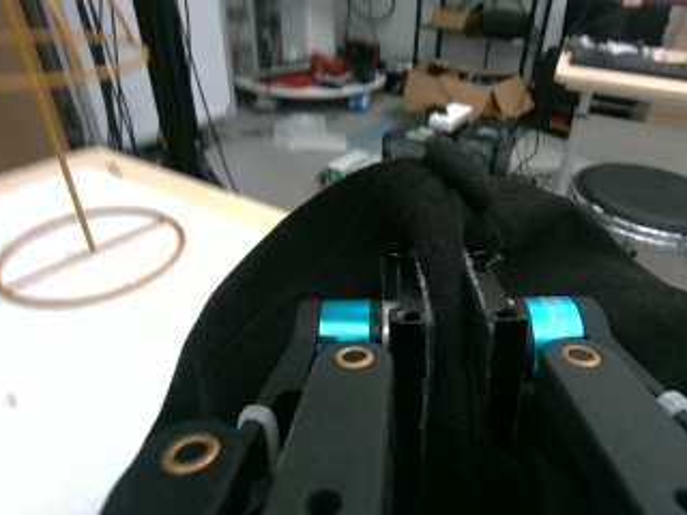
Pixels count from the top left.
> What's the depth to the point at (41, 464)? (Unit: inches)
It's about 11.4 inches away.
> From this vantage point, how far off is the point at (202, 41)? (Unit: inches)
Estimated at 87.9 inches.
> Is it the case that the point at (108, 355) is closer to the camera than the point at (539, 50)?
Yes
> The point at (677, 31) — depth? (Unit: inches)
Its depth is about 77.7 inches.
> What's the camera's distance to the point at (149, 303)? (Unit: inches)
About 16.0 inches from the camera.
